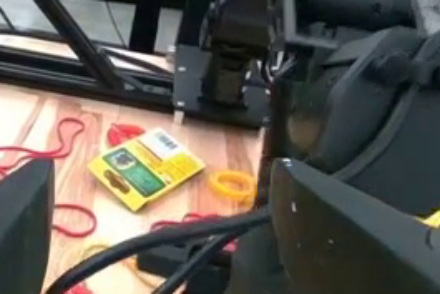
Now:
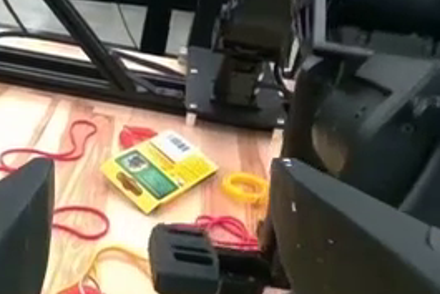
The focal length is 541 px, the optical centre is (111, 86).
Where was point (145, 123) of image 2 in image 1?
[133, 121]
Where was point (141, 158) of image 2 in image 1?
[129, 156]
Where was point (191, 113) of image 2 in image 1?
[179, 111]
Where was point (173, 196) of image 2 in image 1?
[160, 194]
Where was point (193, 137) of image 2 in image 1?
[180, 134]
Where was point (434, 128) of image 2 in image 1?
moved
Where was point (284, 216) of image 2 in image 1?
on the gripper
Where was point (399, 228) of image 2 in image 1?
on the gripper
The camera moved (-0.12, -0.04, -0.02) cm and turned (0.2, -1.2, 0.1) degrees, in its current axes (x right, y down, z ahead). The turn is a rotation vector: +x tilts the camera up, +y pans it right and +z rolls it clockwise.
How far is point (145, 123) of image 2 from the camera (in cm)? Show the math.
Match in image 1: (133, 121)
Lens distortion: small
Without the rotation = (133, 121) rotated by (-0.2, 1.2, -0.1) degrees = (144, 123)
Parallax in x = 144 - 145 = -1 px, too small to triangulate
Depth: about 65.5 cm
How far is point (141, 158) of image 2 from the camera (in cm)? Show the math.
Match in image 1: (129, 156)
Lens distortion: small
Without the rotation = (129, 156) rotated by (-0.2, 1.2, -0.1) degrees = (140, 158)
Parallax in x = 140 - 141 = -1 px, too small to triangulate
Depth: about 55.3 cm
